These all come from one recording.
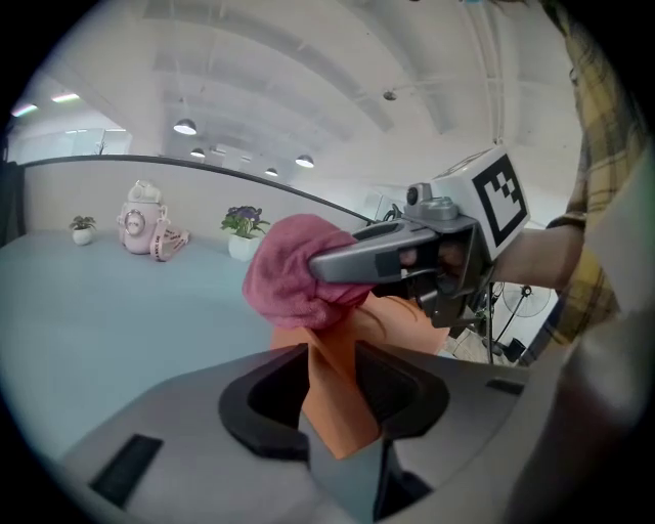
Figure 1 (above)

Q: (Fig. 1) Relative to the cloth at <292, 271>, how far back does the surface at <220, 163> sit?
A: Approx. 389 centimetres
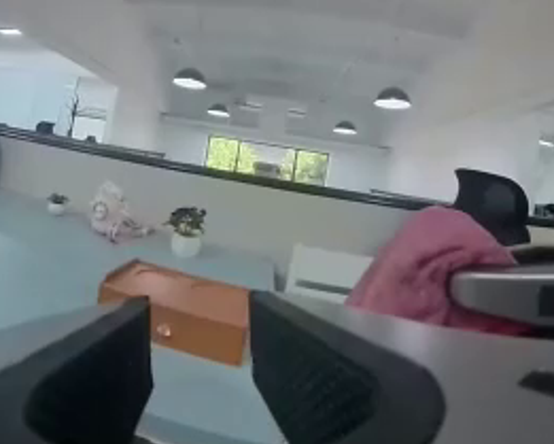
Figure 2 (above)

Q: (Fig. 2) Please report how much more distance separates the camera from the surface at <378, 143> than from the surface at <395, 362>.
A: Approx. 572 centimetres
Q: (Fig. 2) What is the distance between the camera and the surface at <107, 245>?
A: Approx. 85 centimetres
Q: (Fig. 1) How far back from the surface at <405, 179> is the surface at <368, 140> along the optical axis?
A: Approx. 45 centimetres
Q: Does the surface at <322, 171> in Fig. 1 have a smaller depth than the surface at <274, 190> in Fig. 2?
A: No
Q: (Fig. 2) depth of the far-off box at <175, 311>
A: Approx. 48 centimetres
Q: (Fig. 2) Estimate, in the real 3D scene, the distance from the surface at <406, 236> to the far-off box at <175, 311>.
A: Approx. 36 centimetres
